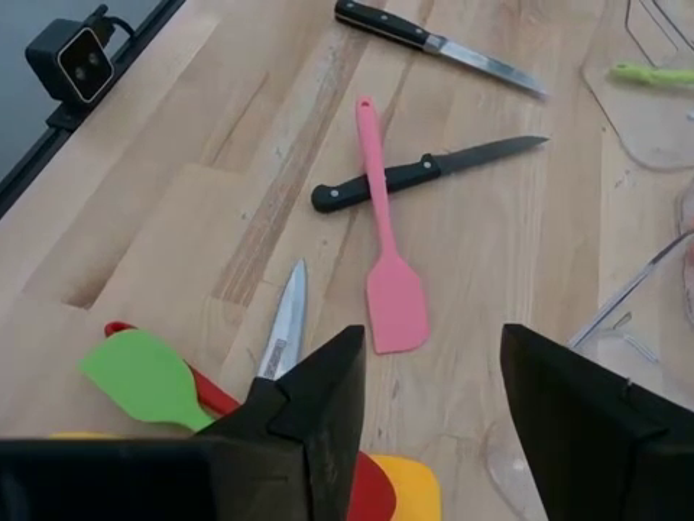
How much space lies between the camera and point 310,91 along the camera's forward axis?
0.417m

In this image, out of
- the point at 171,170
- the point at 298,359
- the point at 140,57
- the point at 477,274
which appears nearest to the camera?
the point at 298,359

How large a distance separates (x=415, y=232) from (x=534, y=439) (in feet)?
0.889

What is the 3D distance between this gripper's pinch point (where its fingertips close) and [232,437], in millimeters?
60

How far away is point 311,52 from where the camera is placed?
1.454 ft

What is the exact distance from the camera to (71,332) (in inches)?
11.92

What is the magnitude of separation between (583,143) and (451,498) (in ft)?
1.044

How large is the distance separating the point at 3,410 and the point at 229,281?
0.467 ft

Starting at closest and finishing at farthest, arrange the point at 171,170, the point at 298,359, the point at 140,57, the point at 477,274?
1. the point at 298,359
2. the point at 477,274
3. the point at 171,170
4. the point at 140,57

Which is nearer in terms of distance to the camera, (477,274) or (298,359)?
(298,359)

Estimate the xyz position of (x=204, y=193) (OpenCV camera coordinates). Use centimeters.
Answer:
(-10.5, -5.0, 35.9)

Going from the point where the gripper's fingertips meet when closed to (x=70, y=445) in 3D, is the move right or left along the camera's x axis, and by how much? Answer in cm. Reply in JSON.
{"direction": "left", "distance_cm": 4.1}

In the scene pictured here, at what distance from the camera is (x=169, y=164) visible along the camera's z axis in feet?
1.217

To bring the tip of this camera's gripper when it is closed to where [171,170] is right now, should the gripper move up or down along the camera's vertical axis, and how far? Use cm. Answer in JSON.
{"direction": "up", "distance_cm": 8.8}

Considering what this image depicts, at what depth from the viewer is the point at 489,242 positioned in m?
0.348

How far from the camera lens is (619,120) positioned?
419 millimetres

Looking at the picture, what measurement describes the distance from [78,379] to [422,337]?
21.1 cm

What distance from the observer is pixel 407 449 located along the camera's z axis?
0.273m

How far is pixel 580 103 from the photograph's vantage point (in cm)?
42.9

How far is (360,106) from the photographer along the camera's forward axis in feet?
1.237

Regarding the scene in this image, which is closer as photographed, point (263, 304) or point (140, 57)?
point (263, 304)

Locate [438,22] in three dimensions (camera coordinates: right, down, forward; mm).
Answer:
(96, -247, 479)

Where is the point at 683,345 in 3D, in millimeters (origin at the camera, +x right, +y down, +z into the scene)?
(240, 60, 311)

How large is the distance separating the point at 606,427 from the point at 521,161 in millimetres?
363

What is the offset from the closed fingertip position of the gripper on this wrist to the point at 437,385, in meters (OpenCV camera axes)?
(0.038, 0.060, 0.185)

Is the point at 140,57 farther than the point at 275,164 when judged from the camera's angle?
Yes

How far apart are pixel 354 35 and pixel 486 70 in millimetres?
133
